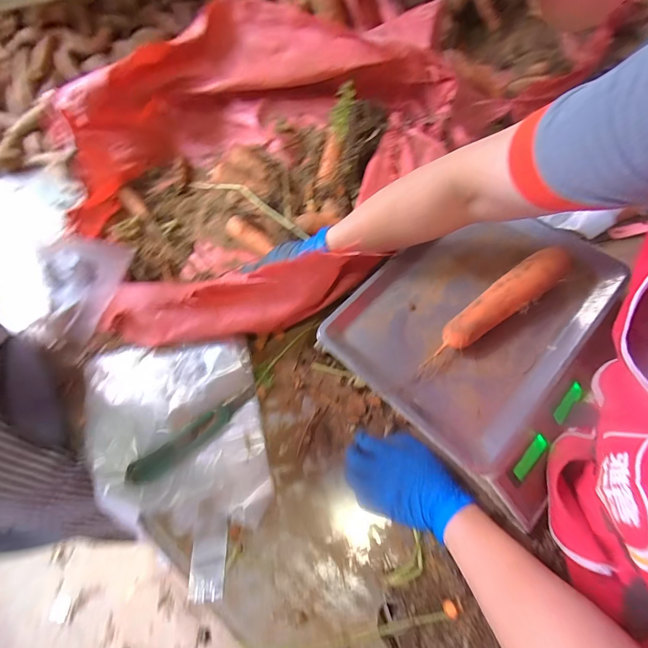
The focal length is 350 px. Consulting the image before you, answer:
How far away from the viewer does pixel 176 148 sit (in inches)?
31.68

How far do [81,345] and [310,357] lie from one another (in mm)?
357

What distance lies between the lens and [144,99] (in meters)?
0.708

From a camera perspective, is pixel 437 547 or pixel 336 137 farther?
pixel 336 137

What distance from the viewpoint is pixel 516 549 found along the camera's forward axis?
31.8 centimetres

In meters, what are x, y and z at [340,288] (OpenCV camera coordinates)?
(0.024, -0.054, 0.522)

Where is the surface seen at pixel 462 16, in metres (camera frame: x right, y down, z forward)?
(0.327, -0.722, 0.820)

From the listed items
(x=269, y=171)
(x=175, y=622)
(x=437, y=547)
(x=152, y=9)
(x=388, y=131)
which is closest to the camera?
(x=437, y=547)

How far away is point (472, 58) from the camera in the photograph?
0.776m

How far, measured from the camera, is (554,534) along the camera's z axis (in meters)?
0.348

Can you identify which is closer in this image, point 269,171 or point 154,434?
point 154,434

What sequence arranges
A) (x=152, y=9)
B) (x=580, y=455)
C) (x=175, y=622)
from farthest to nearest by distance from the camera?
(x=175, y=622)
(x=152, y=9)
(x=580, y=455)

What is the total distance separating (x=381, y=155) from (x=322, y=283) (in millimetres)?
241

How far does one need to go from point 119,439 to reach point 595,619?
0.528 meters

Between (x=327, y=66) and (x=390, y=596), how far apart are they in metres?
0.801

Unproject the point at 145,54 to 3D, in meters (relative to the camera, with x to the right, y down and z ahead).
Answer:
(-0.322, -0.488, 0.633)

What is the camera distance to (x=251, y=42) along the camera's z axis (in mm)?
621

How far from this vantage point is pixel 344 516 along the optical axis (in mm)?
435

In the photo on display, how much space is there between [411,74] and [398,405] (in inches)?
22.51

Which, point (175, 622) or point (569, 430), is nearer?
point (569, 430)

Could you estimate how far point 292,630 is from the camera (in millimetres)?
381

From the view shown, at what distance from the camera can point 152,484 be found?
454mm

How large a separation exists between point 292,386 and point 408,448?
0.594ft
